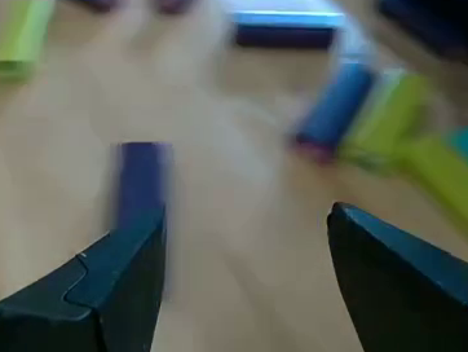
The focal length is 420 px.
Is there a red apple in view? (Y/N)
N
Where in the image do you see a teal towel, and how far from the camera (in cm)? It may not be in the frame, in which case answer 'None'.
None
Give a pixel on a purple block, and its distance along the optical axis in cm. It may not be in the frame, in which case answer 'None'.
column 141, row 172, 19.4 cm
